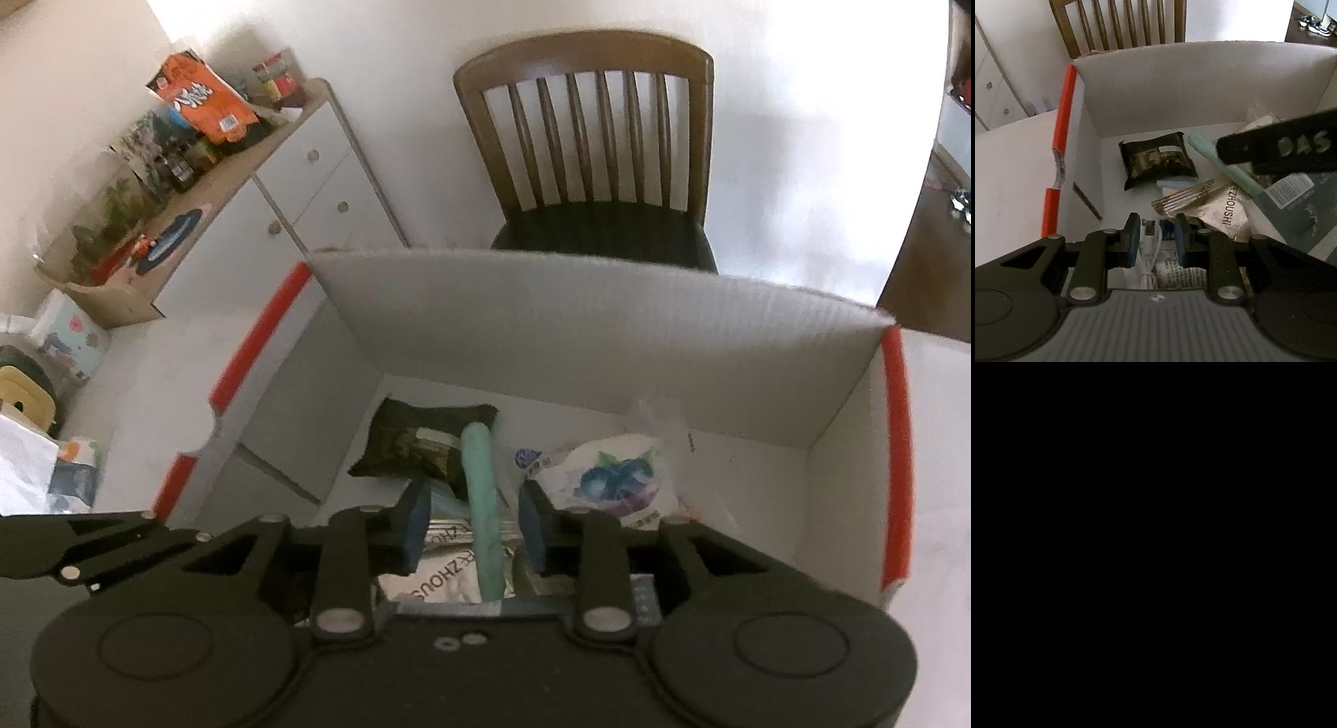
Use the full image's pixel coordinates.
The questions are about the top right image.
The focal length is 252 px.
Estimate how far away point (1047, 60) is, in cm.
86.6
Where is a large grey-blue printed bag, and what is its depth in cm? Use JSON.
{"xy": [1327, 211], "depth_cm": 12.8}
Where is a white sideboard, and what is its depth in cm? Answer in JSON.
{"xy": [975, 76], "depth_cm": 61.5}
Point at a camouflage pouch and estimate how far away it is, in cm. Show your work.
Position in the image: (1156, 160)
Opposite edges: (1123, 165), (1187, 153)
Apparent size = sqrt((1187 - 1123)^2 + (165 - 153)^2) = 65 px
Real size ≈ 6.1 cm
Distance = focal length * real size / apparent size = 252 * 6.1 / 65 = 23.6 cm
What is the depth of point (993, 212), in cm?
24.0
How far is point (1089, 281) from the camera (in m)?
0.06
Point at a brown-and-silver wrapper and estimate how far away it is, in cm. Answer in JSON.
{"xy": [1213, 201], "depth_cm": 18.6}
